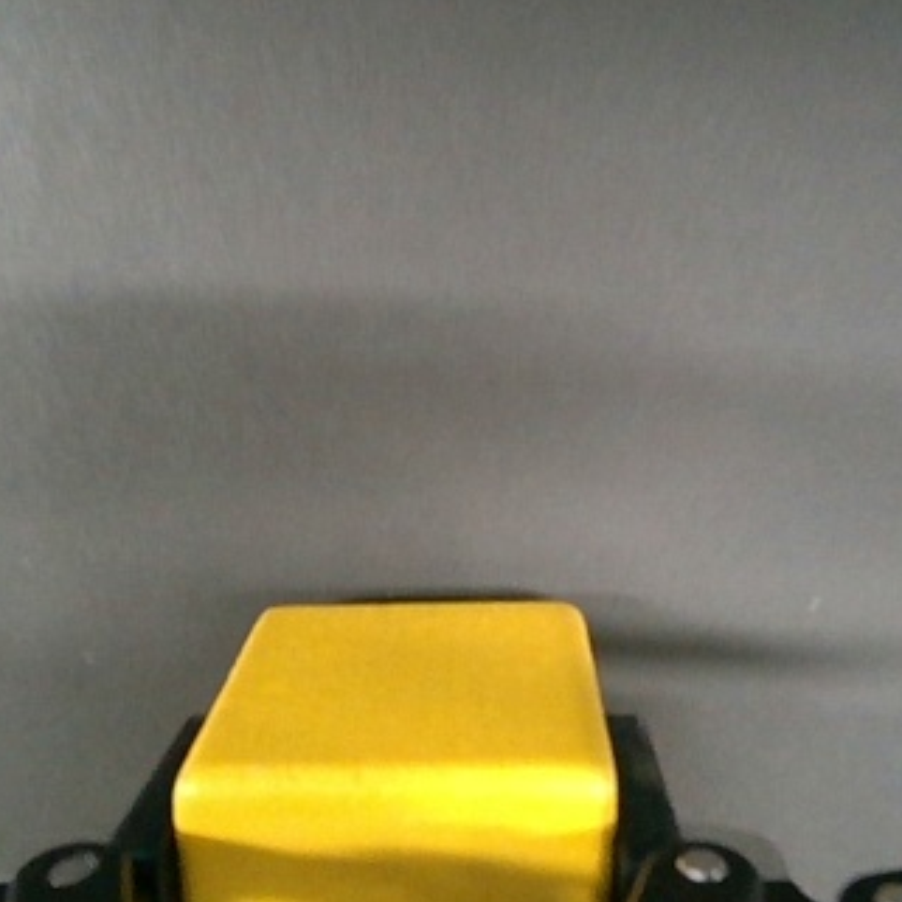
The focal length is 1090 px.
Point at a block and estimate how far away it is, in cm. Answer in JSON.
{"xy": [391, 807], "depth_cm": 11.9}
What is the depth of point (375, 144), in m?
0.168
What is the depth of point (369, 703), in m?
0.135
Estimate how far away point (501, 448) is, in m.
0.176
